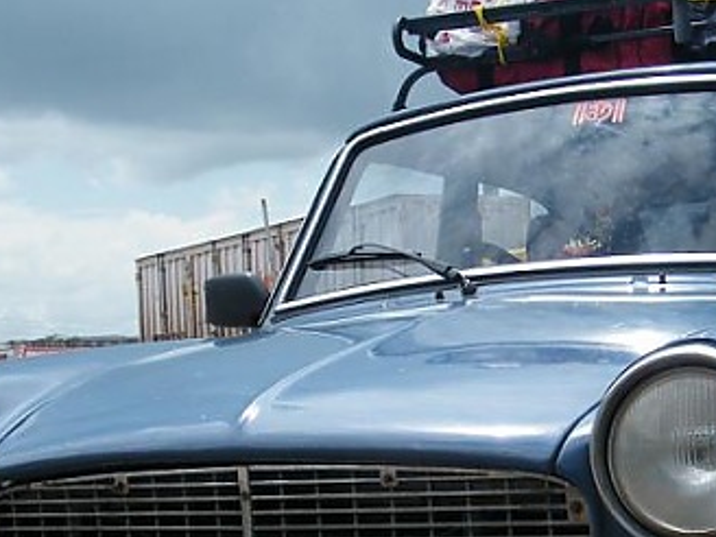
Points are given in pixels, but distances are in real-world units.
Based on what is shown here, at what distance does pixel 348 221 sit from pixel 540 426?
193cm

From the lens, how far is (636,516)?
7.45 ft

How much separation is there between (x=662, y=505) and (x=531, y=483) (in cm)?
21

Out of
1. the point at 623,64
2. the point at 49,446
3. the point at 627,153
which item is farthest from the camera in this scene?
the point at 623,64

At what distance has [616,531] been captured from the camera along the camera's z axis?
231 cm

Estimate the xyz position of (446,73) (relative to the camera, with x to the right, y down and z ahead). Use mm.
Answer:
(285, -621, 5140)

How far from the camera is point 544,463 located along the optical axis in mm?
2329

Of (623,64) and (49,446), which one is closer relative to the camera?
(49,446)

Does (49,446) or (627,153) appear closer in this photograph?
(49,446)

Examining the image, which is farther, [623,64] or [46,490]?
[623,64]

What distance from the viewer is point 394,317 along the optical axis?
3.46 m

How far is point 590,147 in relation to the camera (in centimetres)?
380

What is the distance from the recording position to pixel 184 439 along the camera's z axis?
2621 mm

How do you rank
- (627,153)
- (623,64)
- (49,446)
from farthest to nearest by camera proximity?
1. (623,64)
2. (627,153)
3. (49,446)

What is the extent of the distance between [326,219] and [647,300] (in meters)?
1.37

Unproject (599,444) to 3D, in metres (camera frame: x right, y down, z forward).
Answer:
(0.35, 0.25, 2.28)

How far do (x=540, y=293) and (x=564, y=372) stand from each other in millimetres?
869

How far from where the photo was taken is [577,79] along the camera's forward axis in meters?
3.99

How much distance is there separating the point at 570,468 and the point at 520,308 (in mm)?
929

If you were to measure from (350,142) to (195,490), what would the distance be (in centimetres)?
200

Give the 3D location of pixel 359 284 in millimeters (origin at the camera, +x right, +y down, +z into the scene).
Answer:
(4, 41, 3958)

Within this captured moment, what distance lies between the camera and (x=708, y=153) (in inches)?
143

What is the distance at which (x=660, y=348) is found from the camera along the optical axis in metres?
2.32
